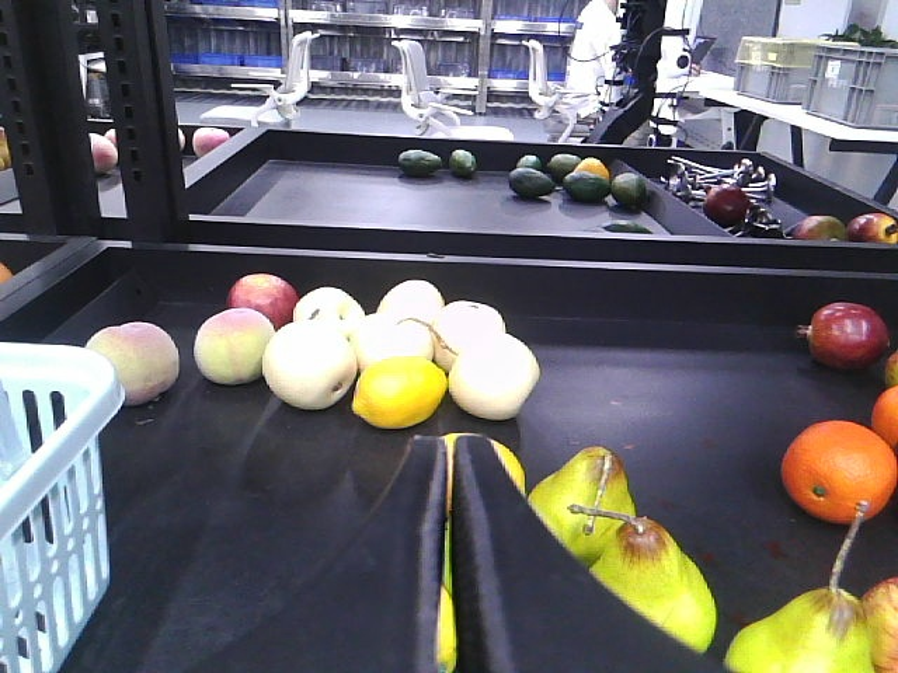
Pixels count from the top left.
Find the true width of the lemon near (400, 391).
(1) 3.9 centimetres
(2) 17.5 centimetres
(3) 8.3 centimetres
3
Please tell me the depth of the lemon near (400, 391) as seen from the camera.
(1) 119.4 centimetres
(2) 60.5 centimetres
2
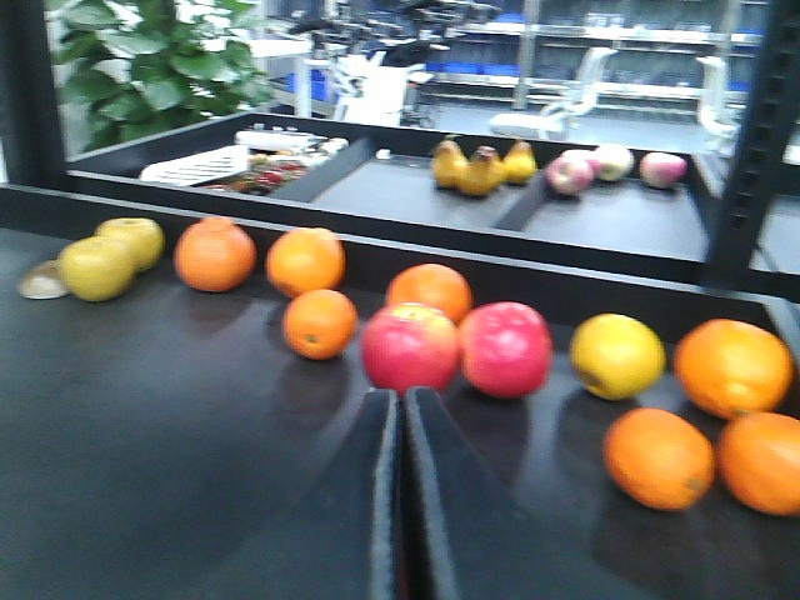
Please tell me the depth of the lemon near (618, 356) as seen from the camera.
(1) 58.0 centimetres
(2) 86.3 centimetres
1
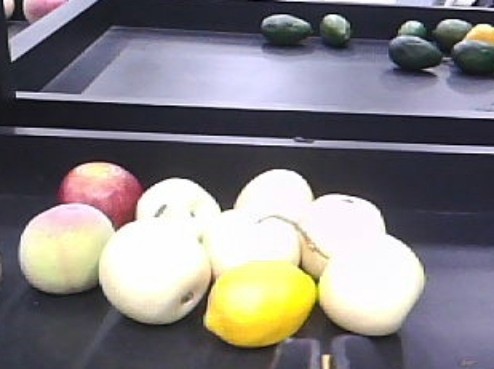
Please tell me the depth of the lemon near (262, 301) as seen from the camera.
(1) 28.7 centimetres
(2) 14.1 centimetres
(3) 119.4 centimetres
(4) 58.6 centimetres
4
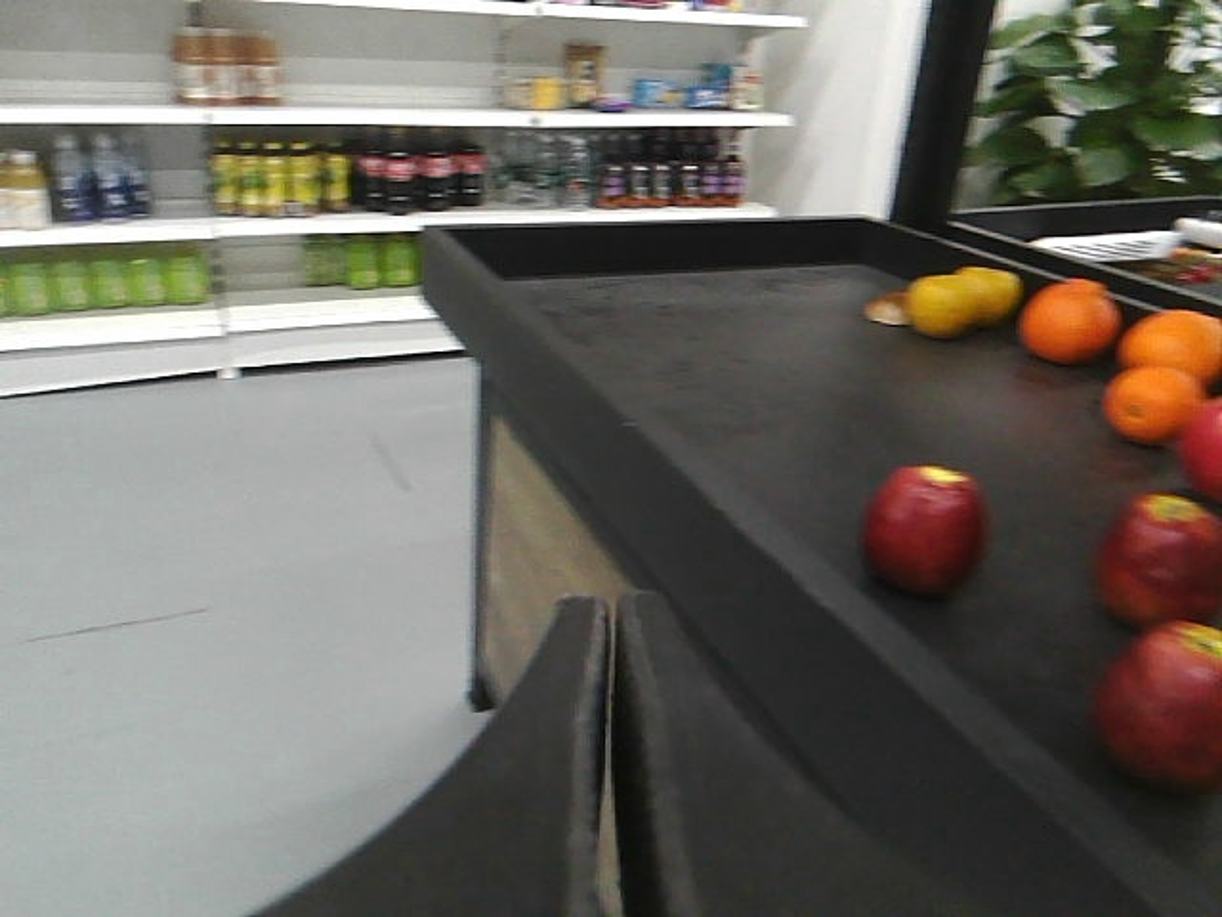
Please tell me the depth of the lemon near (940, 300) as seen from the camera.
(1) 198.5 centimetres
(2) 112.7 centimetres
2
